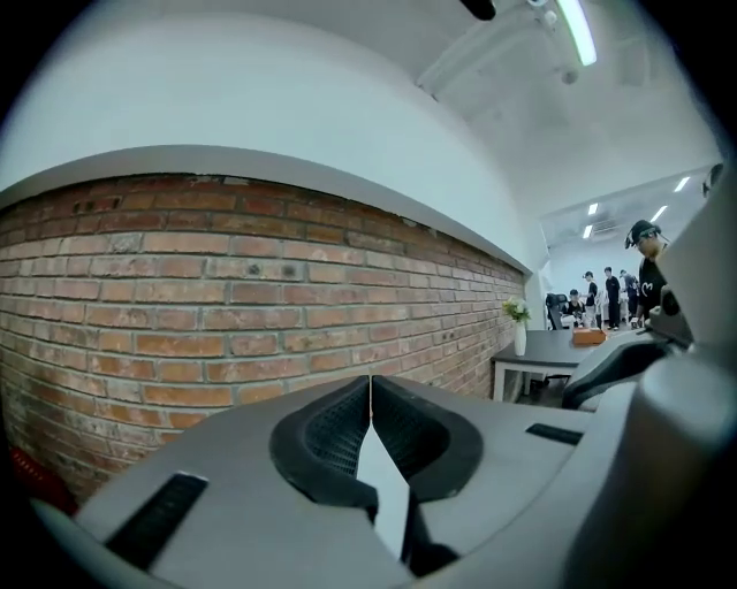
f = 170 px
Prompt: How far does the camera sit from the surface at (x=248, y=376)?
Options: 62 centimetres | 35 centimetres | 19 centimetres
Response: 35 centimetres

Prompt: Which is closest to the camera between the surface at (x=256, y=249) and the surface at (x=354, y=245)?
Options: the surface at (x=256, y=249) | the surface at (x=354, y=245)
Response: the surface at (x=256, y=249)

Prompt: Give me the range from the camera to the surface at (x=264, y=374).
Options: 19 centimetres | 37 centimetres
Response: 37 centimetres

